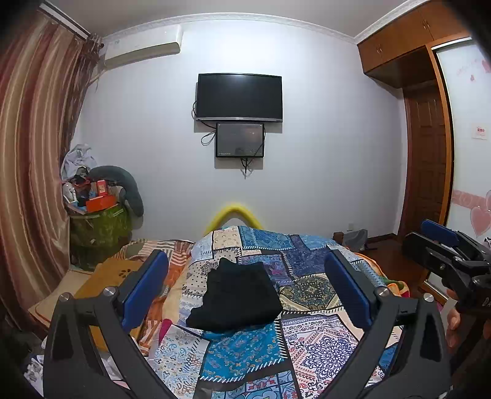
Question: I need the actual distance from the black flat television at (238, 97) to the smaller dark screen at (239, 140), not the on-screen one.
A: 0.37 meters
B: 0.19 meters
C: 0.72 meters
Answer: A

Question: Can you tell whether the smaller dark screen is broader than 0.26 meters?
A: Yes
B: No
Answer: A

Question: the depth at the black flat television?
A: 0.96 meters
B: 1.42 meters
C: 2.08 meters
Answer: B

